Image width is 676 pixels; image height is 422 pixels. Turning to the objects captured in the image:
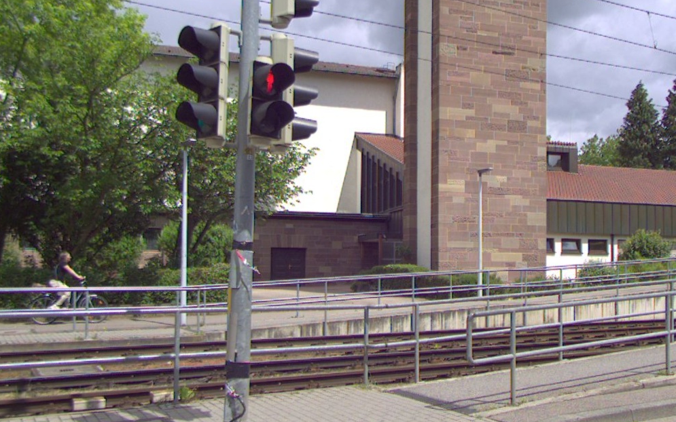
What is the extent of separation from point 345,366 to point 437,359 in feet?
4.87

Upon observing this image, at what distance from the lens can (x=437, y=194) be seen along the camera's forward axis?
89.9ft

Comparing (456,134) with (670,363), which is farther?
(456,134)

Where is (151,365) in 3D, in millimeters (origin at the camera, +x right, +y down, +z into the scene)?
(-2536, 2037, 9125)

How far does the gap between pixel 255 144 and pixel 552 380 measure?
4.12 metres

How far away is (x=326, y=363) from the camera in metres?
10.1

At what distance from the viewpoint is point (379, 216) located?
39627mm

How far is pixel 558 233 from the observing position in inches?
1301

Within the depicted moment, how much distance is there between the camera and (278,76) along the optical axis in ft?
16.3

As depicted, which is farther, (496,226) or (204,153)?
(496,226)

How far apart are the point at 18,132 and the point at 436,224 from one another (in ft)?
52.5

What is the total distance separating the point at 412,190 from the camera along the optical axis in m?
30.6

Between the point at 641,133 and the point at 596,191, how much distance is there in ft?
85.3

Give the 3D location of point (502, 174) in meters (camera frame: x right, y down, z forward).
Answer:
(6.97, -1.49, 28.24)

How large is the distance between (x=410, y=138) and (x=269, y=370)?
73.3 feet

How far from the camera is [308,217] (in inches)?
1511

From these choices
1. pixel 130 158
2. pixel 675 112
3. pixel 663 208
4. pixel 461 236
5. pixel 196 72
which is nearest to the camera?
pixel 196 72

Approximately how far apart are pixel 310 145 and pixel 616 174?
19494mm

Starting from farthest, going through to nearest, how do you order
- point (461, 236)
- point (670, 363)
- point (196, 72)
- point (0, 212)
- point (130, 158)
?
point (461, 236) > point (0, 212) > point (130, 158) > point (670, 363) > point (196, 72)

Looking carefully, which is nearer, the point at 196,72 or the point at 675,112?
the point at 196,72

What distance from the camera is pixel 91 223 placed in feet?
59.3

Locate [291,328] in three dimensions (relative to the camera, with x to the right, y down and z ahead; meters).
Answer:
(-1.03, 2.53, 14.86)

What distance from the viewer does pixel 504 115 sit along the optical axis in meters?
28.5
